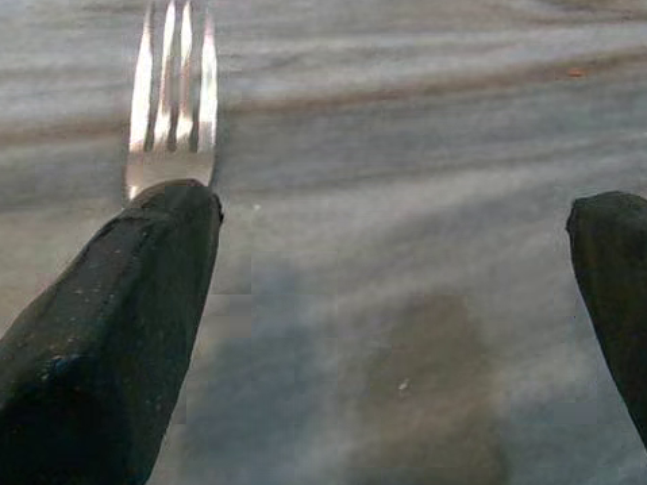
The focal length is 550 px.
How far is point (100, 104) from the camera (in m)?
0.164
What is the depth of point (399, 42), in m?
0.202
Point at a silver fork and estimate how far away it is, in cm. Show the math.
Pixel: (162, 156)
Edge pixels: (133, 98), (216, 104)
Span in pixels = sqrt((216 - 133)^2 + (104 - 98)^2) = 83 px
Real span ≈ 2.5 cm
Distance from the camera = focal length * real span / span in pixels = 550 * 2.5 / 83 = 16.6 cm
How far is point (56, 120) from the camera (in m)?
0.158
